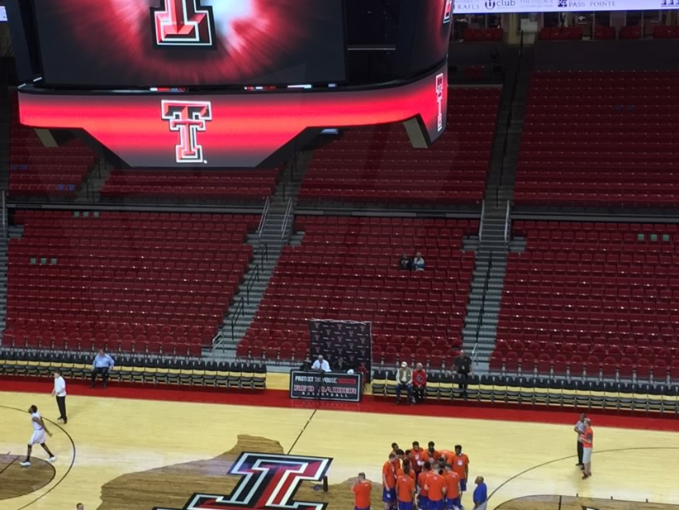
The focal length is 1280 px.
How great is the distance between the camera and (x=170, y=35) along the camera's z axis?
12127 millimetres

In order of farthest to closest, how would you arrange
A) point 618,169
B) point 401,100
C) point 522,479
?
1. point 618,169
2. point 522,479
3. point 401,100

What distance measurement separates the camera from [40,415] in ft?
80.4

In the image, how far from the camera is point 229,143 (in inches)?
482

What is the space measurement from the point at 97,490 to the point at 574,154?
1584 centimetres

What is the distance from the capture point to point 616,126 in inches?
1298

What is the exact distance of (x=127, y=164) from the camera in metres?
12.7

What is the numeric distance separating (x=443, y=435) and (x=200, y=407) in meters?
5.15

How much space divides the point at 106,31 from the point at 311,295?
704 inches

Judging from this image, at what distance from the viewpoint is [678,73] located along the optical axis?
1361 inches

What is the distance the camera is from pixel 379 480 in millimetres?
22297

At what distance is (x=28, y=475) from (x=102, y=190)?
12685 mm

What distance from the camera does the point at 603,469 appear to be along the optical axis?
74.6ft

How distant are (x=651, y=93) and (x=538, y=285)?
25.3 feet

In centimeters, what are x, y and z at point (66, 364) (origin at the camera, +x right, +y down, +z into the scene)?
(-615, 246, 2861)

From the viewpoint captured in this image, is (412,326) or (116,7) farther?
(412,326)

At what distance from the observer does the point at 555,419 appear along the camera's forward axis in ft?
83.9

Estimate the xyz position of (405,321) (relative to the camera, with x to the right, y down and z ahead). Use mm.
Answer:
(1445, 1465, 28856)

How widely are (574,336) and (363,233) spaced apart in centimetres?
607

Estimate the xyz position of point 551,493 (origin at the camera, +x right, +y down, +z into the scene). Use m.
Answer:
(3.47, 3.91, 21.63)

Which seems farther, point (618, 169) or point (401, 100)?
point (618, 169)

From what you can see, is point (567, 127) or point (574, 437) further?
point (567, 127)

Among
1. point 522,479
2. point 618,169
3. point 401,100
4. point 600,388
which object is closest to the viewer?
point 401,100
